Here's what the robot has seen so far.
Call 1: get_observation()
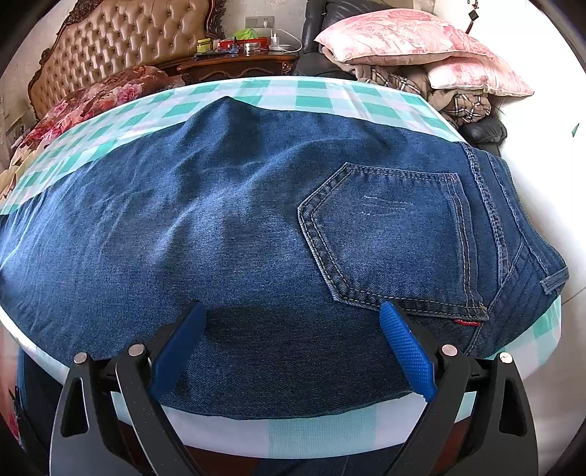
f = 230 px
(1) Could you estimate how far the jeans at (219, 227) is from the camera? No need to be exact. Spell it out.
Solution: fourteen centimetres
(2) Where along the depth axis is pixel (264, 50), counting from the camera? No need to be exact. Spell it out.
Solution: eighty-six centimetres
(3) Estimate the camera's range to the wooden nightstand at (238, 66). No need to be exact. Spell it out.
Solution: eighty centimetres
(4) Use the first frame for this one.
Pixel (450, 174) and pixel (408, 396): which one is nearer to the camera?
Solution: pixel (408, 396)
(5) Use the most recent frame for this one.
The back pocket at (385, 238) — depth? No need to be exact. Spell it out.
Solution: fourteen centimetres
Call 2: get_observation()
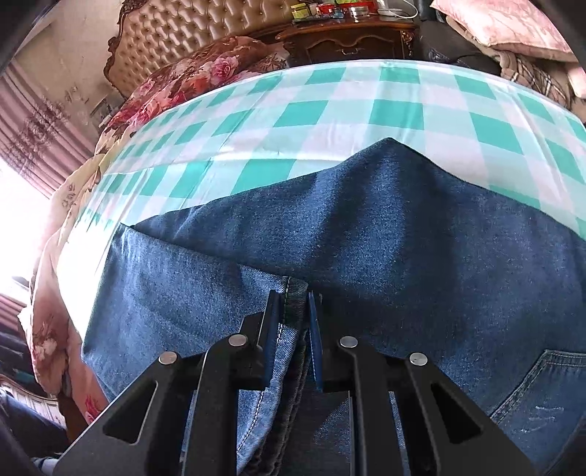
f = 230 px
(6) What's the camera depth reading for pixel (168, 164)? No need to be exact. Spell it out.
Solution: thirty-two centimetres
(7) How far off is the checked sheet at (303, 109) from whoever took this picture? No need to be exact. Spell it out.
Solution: twenty-four centimetres
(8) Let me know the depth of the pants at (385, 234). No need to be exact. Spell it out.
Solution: twelve centimetres
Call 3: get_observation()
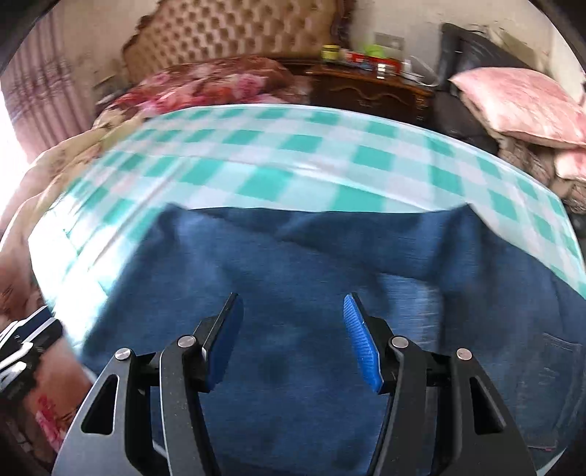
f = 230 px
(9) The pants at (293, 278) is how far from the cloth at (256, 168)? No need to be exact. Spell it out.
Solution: nineteen centimetres
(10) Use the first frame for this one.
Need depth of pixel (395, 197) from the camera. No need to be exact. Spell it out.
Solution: sixteen centimetres
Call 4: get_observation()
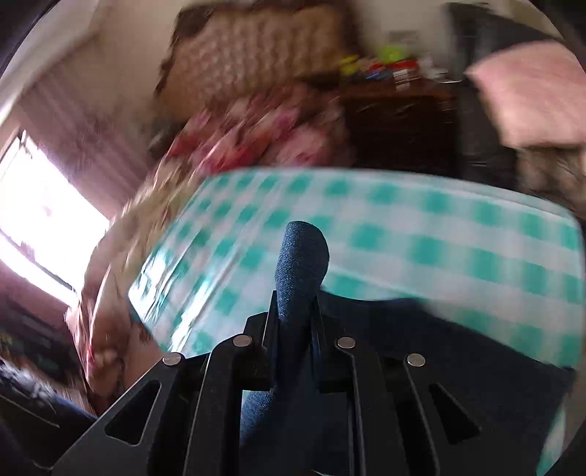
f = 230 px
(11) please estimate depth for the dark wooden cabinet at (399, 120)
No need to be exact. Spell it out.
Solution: eighty-four centimetres
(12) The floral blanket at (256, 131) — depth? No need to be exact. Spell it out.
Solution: ninety-four centimetres
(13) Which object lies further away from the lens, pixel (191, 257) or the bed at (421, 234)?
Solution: pixel (191, 257)
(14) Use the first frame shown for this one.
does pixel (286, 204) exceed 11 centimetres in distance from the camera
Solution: yes
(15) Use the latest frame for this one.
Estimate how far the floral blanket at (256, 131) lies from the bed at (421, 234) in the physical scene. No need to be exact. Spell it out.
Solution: eighty-seven centimetres
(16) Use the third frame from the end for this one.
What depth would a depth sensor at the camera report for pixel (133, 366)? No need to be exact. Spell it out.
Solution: fifteen centimetres
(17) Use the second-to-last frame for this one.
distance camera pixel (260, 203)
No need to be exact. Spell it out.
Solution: twenty-five centimetres
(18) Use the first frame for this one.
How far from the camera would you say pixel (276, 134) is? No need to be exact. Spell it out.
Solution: twenty-one centimetres
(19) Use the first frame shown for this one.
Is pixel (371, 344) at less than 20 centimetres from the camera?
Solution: yes
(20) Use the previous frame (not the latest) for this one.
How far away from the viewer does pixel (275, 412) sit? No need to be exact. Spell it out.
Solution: twelve centimetres
